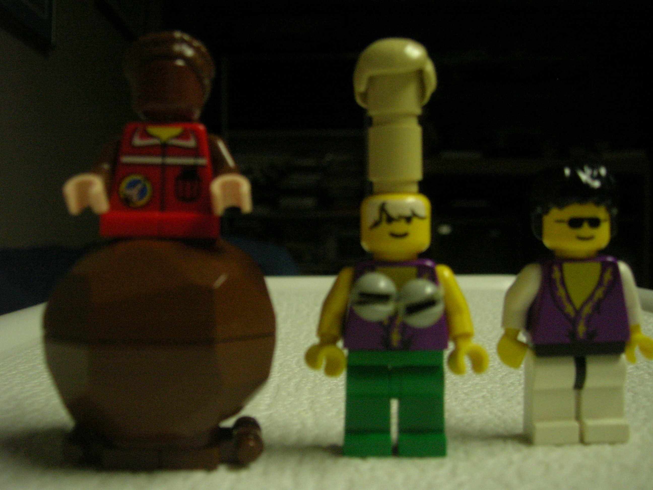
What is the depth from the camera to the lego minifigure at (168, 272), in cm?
9.9
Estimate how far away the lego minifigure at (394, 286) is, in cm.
9.9
